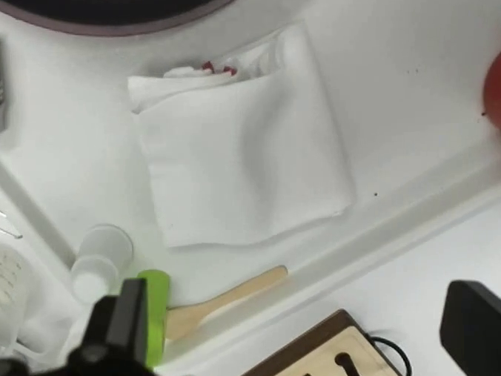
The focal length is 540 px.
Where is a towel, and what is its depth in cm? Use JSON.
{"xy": [246, 161], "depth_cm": 38.6}
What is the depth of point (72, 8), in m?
0.36
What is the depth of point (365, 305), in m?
0.49
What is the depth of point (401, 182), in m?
0.44
